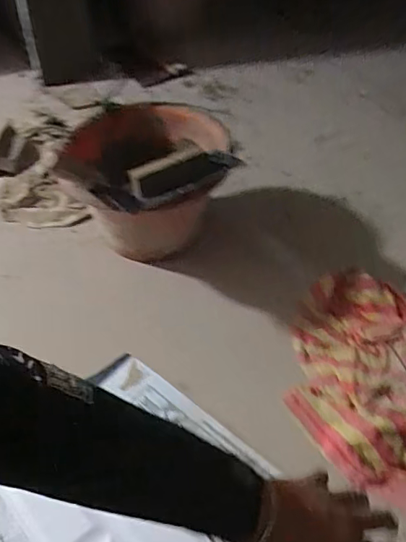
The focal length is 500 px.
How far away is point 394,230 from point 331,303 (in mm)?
433

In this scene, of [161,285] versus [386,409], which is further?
[161,285]

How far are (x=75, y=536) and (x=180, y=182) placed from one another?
43.8 centimetres

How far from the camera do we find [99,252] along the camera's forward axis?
830 mm

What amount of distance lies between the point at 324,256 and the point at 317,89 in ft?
1.31

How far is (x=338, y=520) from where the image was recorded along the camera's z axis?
40.0cm

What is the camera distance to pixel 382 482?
1.862ft

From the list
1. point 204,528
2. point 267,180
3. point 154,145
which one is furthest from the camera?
point 267,180

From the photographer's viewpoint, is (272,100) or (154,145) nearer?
(154,145)

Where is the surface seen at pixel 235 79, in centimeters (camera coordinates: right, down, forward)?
(6.6, -40.5, 112.5)

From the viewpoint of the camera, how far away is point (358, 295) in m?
0.74

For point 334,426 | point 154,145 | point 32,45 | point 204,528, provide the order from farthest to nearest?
point 32,45 → point 154,145 → point 334,426 → point 204,528

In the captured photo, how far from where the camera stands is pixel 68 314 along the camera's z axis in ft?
2.84

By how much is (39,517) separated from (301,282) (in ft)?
1.82

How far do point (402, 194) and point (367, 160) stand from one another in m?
0.13

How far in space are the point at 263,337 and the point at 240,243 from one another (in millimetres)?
235

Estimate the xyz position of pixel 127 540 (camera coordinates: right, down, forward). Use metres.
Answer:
(-0.080, 0.286, 0.509)

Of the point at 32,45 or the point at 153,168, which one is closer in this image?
the point at 153,168

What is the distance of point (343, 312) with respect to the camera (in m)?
0.73

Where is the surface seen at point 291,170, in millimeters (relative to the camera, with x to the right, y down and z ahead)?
(169, -191, 1012)

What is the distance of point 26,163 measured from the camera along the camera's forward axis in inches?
36.75

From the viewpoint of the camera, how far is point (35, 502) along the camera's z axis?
1.768ft

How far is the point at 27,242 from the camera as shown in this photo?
2.841 ft
